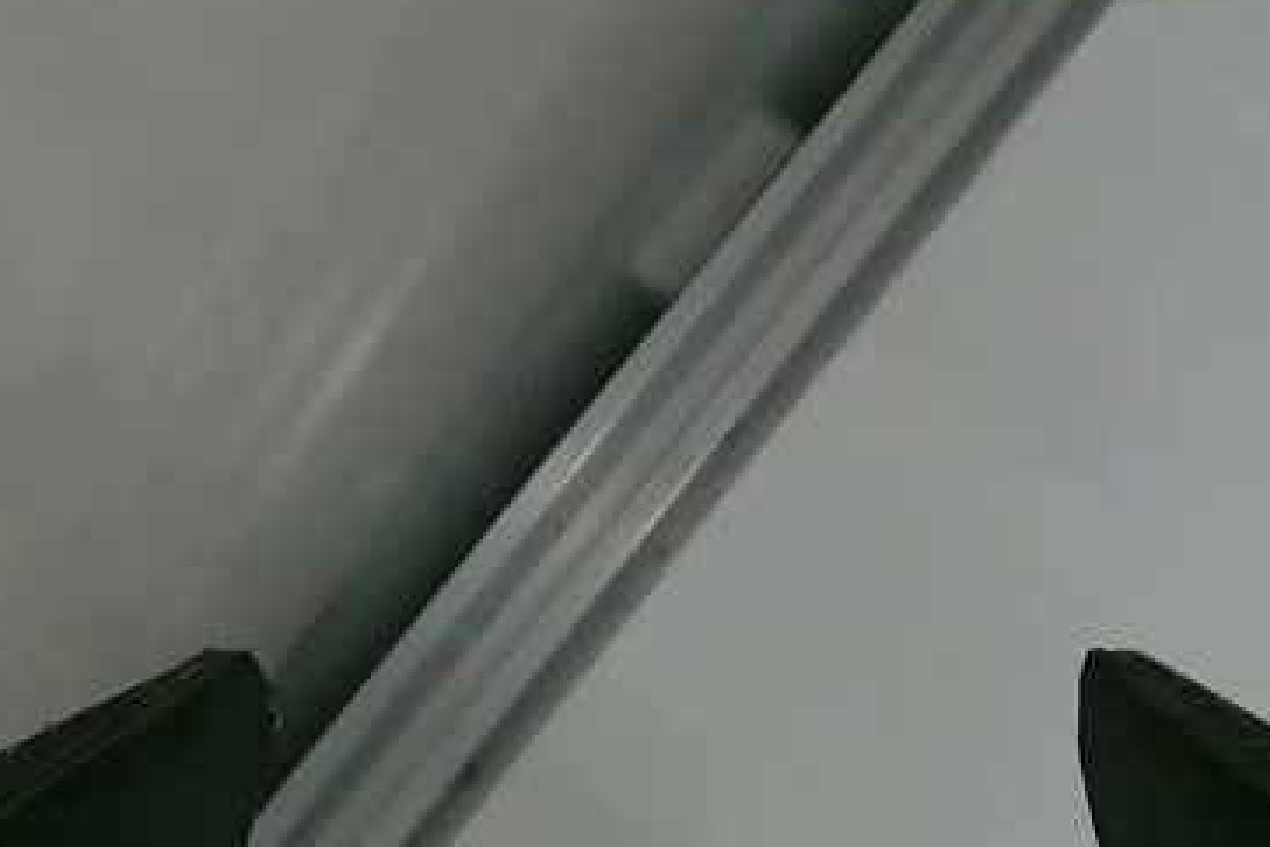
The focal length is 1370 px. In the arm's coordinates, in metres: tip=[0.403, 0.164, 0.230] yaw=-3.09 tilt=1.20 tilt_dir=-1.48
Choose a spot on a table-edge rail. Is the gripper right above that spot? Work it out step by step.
Table-edge rail: at (746, 337)
Where the gripper would land: (777, 844)
Gap right in the image ≈ -0.006 m
Gap up in the image ≈ 0.143 m
Image right, in the arm's axes = (cos(yaw), sin(yaw)) = (cos(-3.09), sin(-3.09)) = (-0.999, -0.052)
Image up, in the arm's axes = (-sin(yaw), cos(yaw)) = (0.052, -0.999)
Move = gap right × image right + gap up × image up = -0.006 × (-0.999, -0.052) + 0.143 × (0.052, -0.999) = (0.013, -0.143) m
New position = tip + move = (0.403, 0.164) + (0.013, -0.143) = (0.416, 0.021) m
Distance to move = √(0.013² + (-0.143)²) = 0.144 m
Lined up (within 0.02 m)? 0.144 ≥ 0.02, so no
